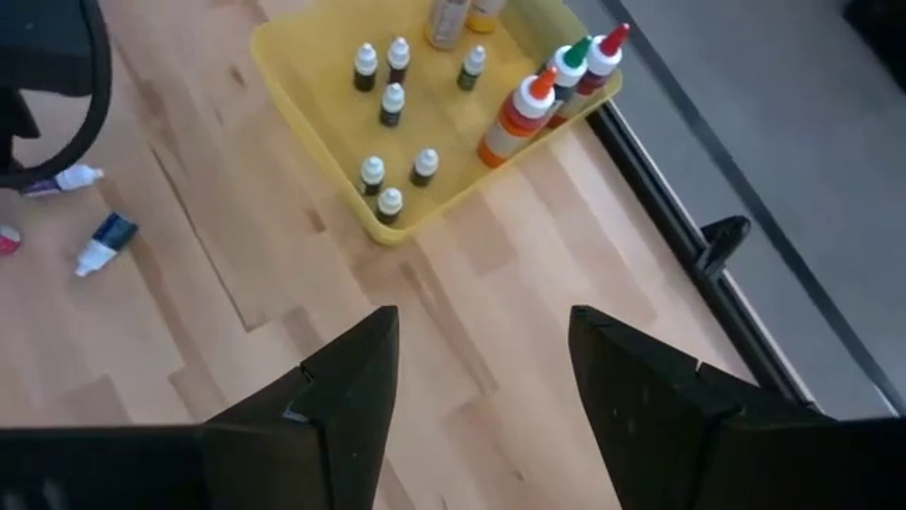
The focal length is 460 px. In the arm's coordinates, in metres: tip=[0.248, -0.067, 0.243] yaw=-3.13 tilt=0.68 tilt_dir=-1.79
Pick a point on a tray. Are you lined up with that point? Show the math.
Tray: at (319, 105)
Where the gripper would land, going straight down: (403, 372)
Error right in the picture ~ -0.079 m
Error up in the picture ~ 0.221 m
Picture right, in the arm's axes = (cos(yaw), sin(yaw)) = (cos(-3.13), sin(-3.13)) = (-1.000, -0.012)
Picture up, in the arm's axes = (-sin(yaw), cos(yaw)) = (0.012, -1.000)
Move = error right * picture right + error up * picture up = -0.079 * (-1.000, -0.012) + 0.221 * (0.012, -1.000) = (0.082, -0.220) m
Goal = tip + move = (0.248, -0.067) + (0.082, -0.220) = (0.330, -0.287) m
Length of the move = sqrt(0.082**2 + (-0.220)**2) = 0.235 m
Lined up (within 0.02 m)? 0.235 >= 0.02, so no
